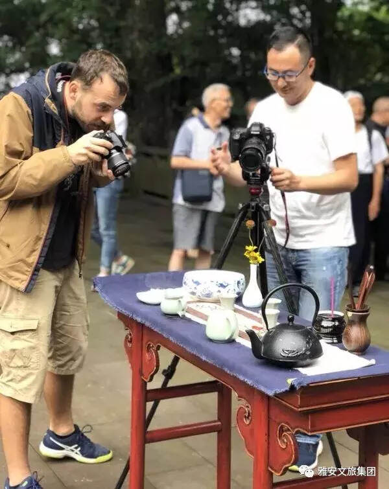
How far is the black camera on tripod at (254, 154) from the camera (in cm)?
323.8
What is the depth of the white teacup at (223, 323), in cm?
253.7
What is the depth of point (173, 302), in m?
2.84
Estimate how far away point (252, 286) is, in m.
3.00
